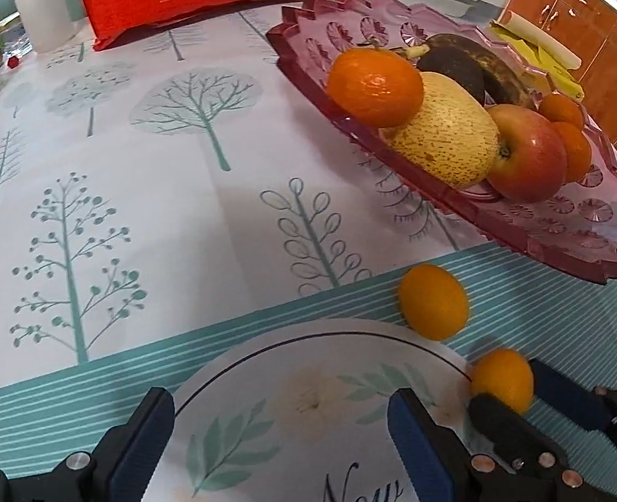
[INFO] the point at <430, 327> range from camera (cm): 14.4
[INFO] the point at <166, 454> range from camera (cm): 11.4
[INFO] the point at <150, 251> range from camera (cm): 16.1
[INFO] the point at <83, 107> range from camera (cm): 21.7
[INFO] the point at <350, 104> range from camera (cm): 14.0
